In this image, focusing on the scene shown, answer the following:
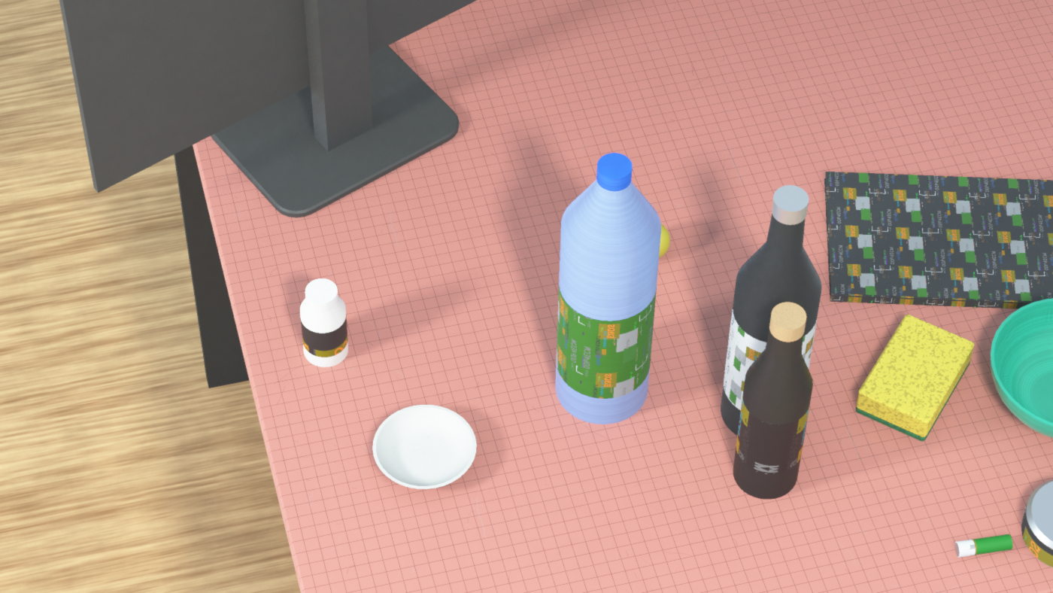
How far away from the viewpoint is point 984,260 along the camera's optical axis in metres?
2.43

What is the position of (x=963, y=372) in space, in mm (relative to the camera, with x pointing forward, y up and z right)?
(2351, -73, 417)

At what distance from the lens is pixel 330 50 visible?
2410 mm

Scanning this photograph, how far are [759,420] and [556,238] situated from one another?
1.221ft

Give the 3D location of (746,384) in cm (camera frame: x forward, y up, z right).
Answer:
(216.8, -7.8, 19.3)

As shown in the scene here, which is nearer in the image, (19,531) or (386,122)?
(386,122)

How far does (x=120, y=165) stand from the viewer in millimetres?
2369

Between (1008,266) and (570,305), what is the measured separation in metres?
0.49

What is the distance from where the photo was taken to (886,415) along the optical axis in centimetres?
230.2

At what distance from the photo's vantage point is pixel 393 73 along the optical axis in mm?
2585

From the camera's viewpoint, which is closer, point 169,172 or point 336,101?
point 336,101

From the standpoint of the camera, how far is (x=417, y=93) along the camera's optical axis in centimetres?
256.7

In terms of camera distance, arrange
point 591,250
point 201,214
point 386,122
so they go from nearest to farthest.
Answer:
point 591,250
point 386,122
point 201,214

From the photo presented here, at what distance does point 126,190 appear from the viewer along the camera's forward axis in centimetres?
334.1

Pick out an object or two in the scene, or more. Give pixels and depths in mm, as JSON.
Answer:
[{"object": "monitor", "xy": [256, 89], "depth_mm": 2422}]

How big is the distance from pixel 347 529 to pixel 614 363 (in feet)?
0.93

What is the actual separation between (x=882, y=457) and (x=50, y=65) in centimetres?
163.4

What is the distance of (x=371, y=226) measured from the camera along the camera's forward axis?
8.081 ft
